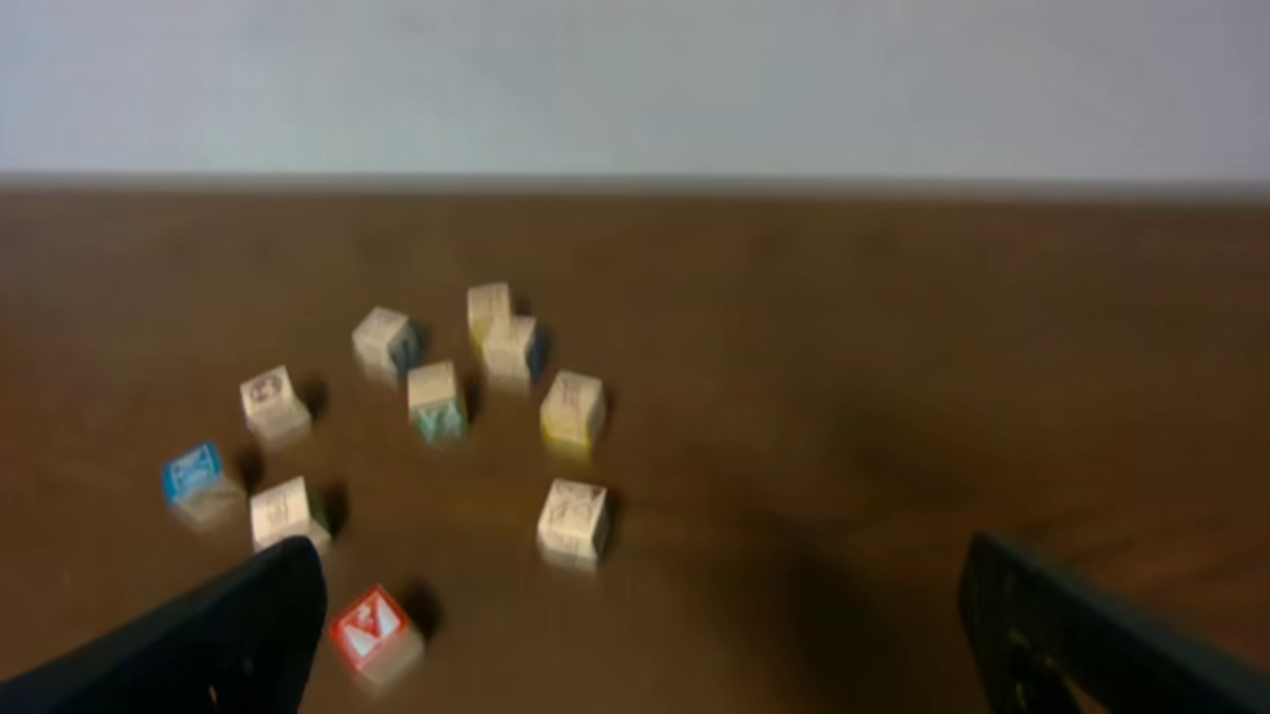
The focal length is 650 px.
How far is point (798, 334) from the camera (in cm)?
44.6
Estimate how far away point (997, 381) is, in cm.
40.6
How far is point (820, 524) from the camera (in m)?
0.35
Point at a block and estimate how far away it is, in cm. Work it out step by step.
Position in the image: (439, 413)
Endpoints: (426, 368), (445, 443)
Size in the image = √((445 - 426)² + (443 - 368)²) = 77 px
True size ≈ 4.9 cm
Depth = focal length × true size / size in the image = 650 × 4.9 / 77 = 41.4 cm
